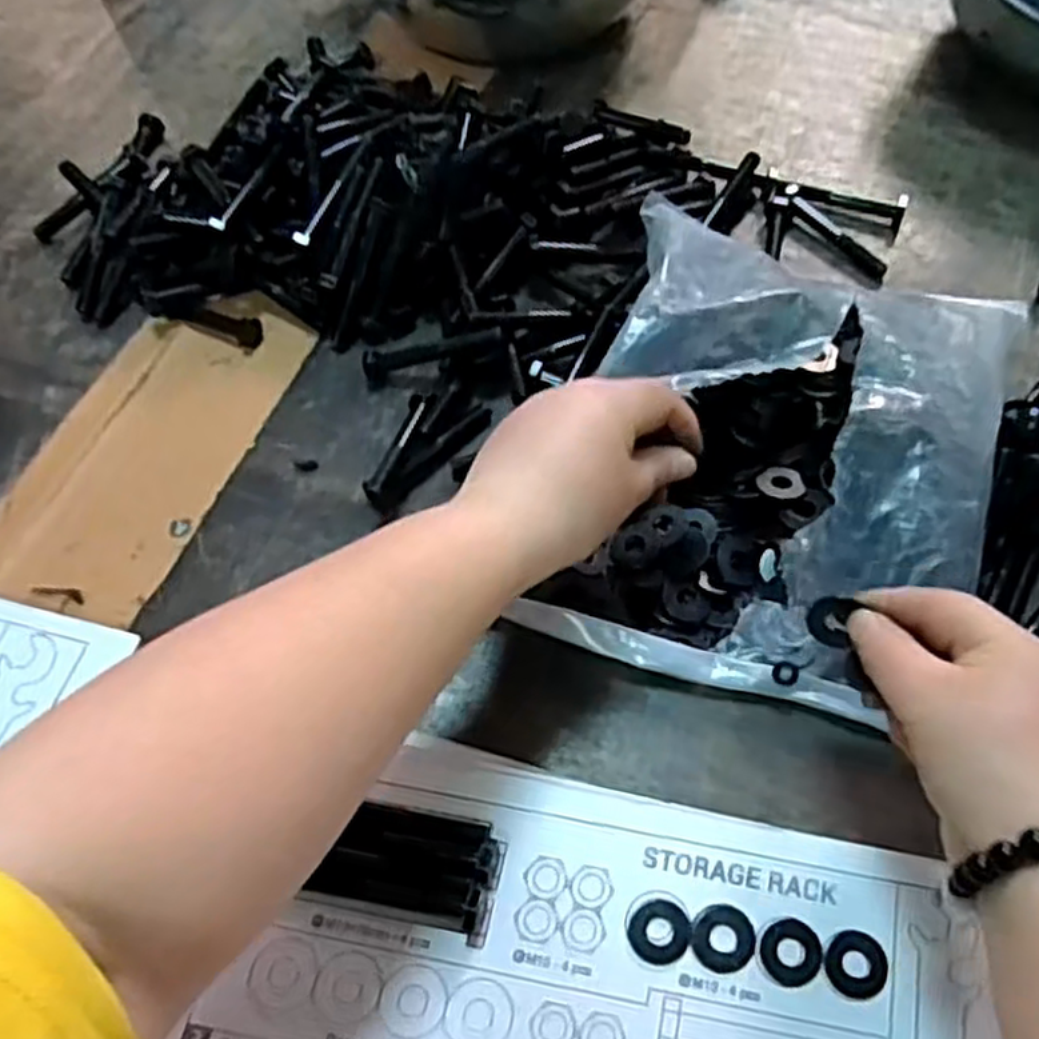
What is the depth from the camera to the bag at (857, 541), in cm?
45.2
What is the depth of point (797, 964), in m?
0.358
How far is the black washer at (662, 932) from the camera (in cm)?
36.4
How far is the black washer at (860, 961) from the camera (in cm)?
35.9
